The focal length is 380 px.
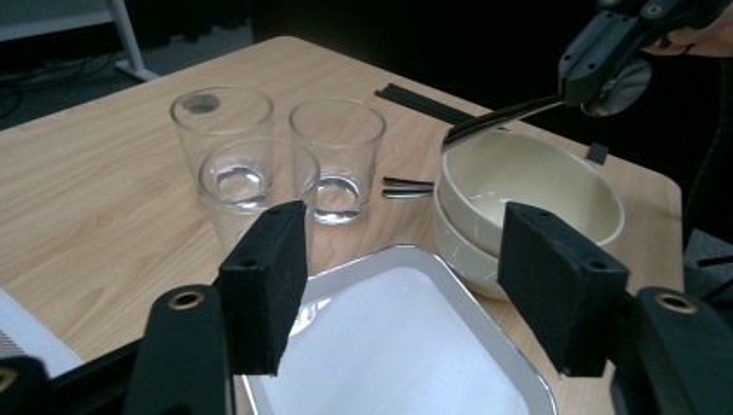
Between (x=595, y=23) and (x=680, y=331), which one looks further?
(x=595, y=23)

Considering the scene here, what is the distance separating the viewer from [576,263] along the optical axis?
0.070 meters

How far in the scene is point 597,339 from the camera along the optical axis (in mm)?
70

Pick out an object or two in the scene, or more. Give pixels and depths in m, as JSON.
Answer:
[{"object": "tray", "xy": [398, 344], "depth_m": 0.243}]

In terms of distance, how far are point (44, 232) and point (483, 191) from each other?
13.45 inches

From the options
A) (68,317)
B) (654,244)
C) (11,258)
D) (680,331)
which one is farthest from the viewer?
(654,244)

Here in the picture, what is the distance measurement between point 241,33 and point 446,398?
2.351 metres

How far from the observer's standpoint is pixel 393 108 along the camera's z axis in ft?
1.571

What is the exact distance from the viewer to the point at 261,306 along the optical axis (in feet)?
0.229

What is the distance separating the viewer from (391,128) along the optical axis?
44.4 cm

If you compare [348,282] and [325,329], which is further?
[348,282]

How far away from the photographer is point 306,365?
226 mm

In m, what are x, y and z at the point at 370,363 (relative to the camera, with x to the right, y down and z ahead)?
(0.002, 0.096, 0.232)

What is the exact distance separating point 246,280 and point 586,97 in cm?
19.4

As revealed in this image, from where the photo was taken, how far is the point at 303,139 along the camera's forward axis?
26.3 centimetres

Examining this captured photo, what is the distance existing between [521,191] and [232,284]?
11.12 inches

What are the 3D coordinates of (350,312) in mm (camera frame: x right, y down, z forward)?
(-12, 70, 255)

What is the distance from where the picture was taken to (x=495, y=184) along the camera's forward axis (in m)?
0.309
